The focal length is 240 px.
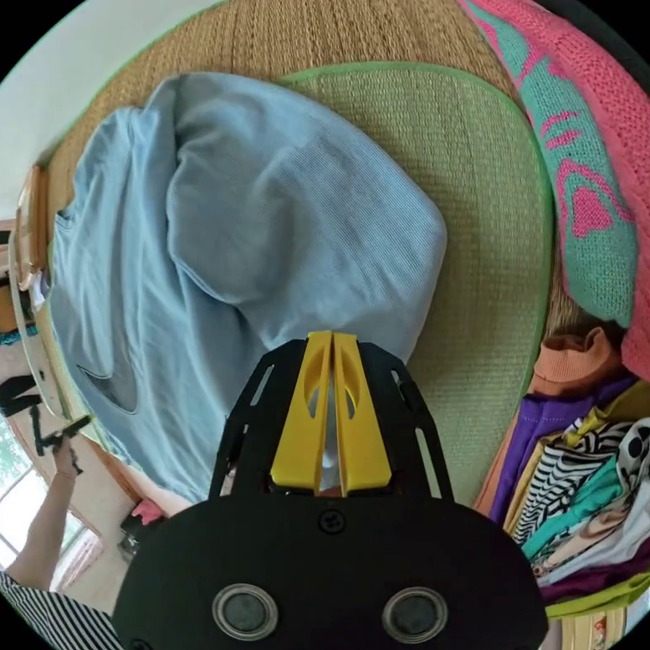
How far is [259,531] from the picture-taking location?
3.9cm

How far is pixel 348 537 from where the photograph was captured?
0.038 metres

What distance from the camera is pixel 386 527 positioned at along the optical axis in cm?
4.0

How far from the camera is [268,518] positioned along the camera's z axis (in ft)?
0.137

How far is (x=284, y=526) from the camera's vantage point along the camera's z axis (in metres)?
0.040
